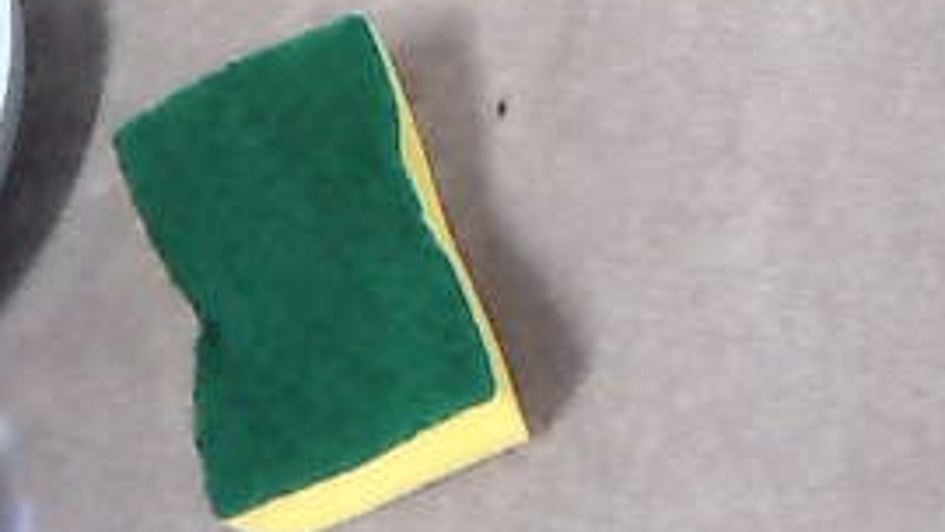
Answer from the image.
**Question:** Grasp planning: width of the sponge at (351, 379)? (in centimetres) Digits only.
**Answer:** 5.8

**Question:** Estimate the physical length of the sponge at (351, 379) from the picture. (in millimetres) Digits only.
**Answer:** 104

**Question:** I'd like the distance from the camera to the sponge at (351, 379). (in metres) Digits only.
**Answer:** 0.323

